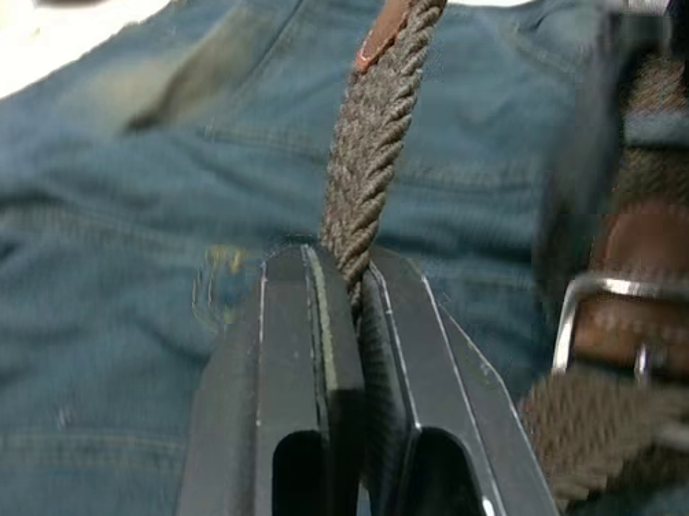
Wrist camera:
Comparing pixel (199, 55) and pixel (371, 95), the more distant object is pixel (199, 55).
The depth at the braided belt at (387, 140) is 0.085 meters.
The estimated distance from pixel (354, 231) to the braided belt at (387, 140) is 0.016 meters.
The z-distance from the camera to pixel (354, 231) is 0.082 meters.
Pixel (161, 411) lies at roughly 0.193 meters from the camera.
The distance from the camera to pixel (579, 13) comes out to 0.309 meters.
For pixel (107, 375) versus pixel (195, 125), the deeper object is pixel (195, 125).
